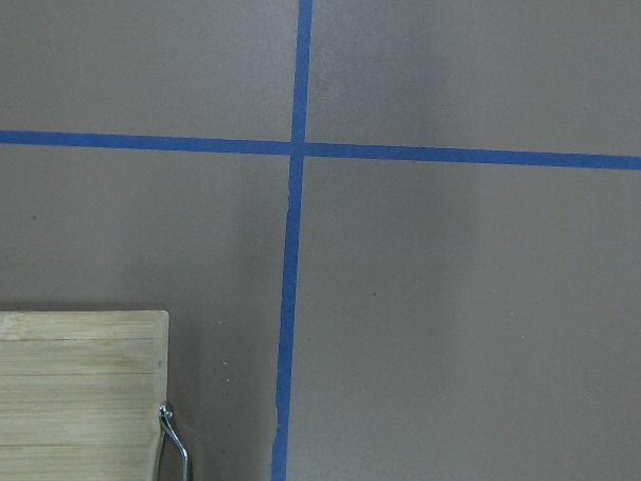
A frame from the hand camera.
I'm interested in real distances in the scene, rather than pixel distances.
Any idea how far the point at [517, 348] is from the point at [607, 226]? Roughly is fine. about 4 inches
What is the depth value of the point at [324, 197]? Roughly is fine. about 14 inches
distance from the point at [261, 92] to the point at [189, 471]? Roughly is fine. about 11 inches
How far is the point at [189, 471] from where the picture was taken? Roughly is fine. about 13 inches
How far into the scene is the point at [251, 382], counting from the camera? Roughly is fine. about 14 inches
